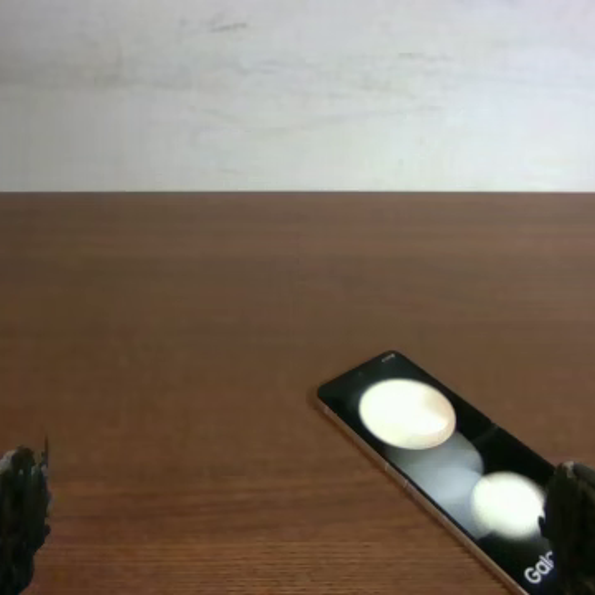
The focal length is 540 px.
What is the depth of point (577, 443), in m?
0.309
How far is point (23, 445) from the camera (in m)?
0.302
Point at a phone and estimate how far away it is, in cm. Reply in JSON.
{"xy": [468, 471], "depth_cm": 28.7}
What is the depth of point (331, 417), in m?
0.324
